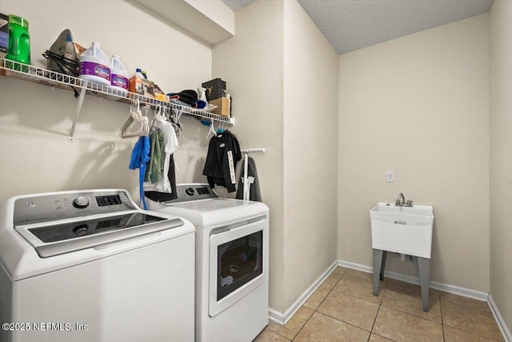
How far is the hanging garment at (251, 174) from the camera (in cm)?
203.5
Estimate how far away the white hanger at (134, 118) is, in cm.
156.7
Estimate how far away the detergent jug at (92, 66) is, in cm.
130.7
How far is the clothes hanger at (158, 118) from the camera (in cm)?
160.7
